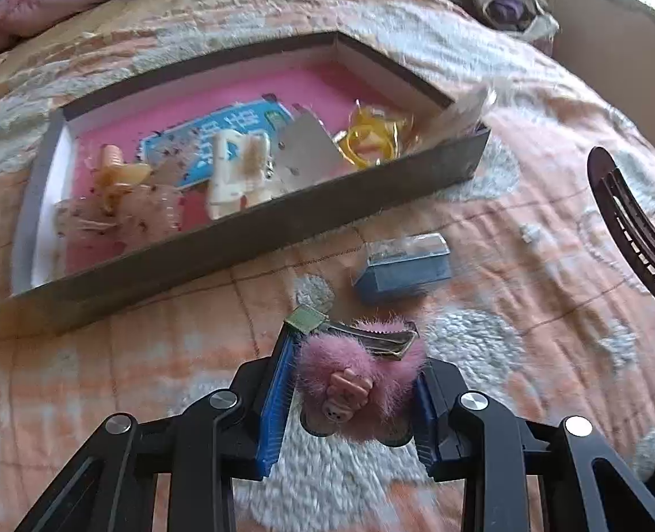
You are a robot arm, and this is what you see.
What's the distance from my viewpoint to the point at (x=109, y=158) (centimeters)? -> ~18.9 centimeters
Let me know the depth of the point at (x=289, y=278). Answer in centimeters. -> ~18.6 centimeters
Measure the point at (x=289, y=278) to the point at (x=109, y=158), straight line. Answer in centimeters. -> ~14.2 centimeters
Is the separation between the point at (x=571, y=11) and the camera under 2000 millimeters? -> yes
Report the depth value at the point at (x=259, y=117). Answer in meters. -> ~0.263 meters
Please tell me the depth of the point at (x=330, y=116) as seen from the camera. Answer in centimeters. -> ~26.9 centimeters
